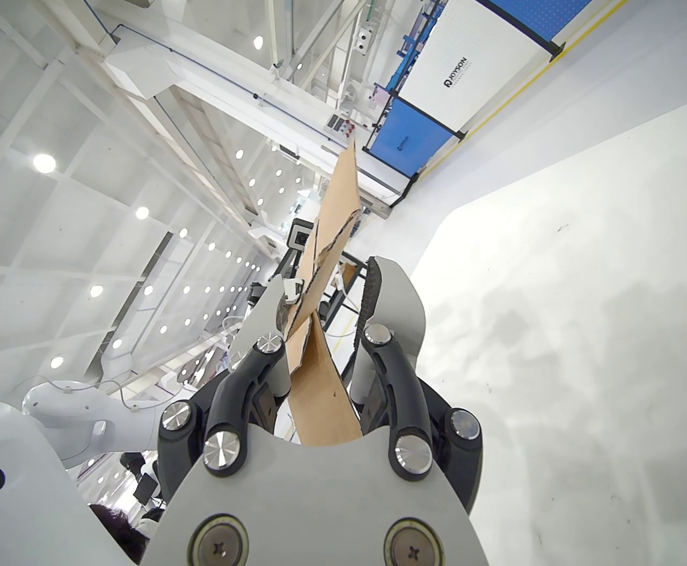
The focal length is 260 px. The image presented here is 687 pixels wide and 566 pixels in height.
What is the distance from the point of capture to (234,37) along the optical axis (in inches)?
136.90

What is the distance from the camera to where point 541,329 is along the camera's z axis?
259 millimetres

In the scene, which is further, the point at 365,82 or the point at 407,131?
the point at 365,82

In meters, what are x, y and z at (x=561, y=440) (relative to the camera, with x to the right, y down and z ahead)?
(0.192, 0.134, 0.189)

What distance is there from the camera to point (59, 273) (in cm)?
304.4

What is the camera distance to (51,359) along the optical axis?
3416mm

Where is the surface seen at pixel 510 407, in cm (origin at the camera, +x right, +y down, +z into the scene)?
(18.8, 13.4, 24.8)

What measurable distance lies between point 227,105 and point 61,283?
299.5 cm

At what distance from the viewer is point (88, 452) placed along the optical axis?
0.410m

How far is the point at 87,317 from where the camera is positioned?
3721mm

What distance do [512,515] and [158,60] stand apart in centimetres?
363.9

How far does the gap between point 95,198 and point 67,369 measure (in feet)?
8.821

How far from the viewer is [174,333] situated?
18.903ft

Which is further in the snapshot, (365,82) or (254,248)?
(254,248)

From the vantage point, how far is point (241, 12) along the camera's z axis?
336.2 cm

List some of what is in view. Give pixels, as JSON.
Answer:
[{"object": "carton", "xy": [340, 192]}]

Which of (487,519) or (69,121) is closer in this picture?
(487,519)

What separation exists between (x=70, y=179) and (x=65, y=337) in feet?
7.455
